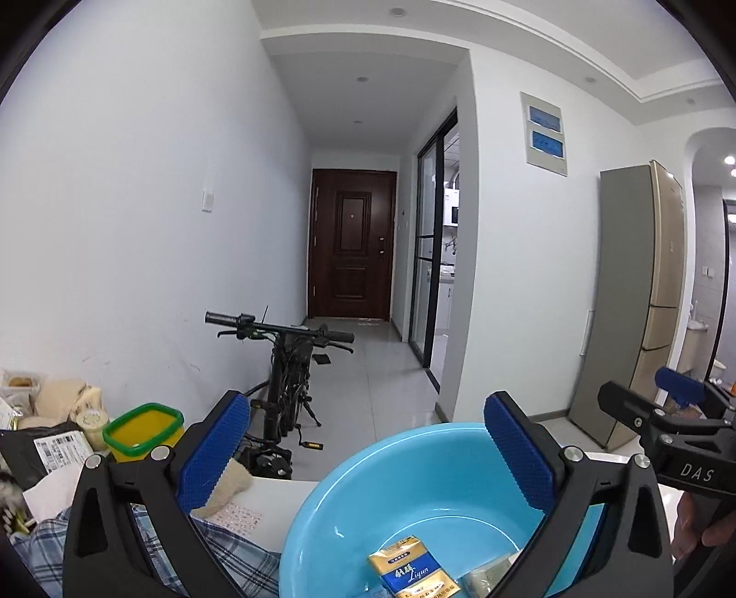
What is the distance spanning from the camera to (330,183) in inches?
145.84

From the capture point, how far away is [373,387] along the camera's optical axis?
7.229ft

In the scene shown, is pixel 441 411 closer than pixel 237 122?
No

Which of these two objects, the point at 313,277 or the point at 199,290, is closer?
the point at 199,290

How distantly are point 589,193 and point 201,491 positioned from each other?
207.8 cm

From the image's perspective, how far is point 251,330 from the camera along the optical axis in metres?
0.773

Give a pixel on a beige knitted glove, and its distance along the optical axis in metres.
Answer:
(226, 490), 0.301 metres

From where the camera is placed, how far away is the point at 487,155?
4.055 ft

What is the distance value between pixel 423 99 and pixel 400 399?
8.283 feet

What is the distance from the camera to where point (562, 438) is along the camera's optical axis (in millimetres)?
1392

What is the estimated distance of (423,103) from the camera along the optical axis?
2000mm

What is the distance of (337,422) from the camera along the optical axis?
1706 millimetres

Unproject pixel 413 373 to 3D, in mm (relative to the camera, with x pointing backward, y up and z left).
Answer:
(-2488, -565, -414)

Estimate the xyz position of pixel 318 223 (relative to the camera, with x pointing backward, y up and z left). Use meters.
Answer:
(-3.843, 1.237, 0.691)

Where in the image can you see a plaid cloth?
(239,551)

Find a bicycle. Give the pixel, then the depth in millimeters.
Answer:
(284, 367), 860 millimeters

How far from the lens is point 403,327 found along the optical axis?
3.389 meters

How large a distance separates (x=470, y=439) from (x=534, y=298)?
1.447 meters

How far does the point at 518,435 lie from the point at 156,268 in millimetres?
973

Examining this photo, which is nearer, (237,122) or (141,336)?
(141,336)
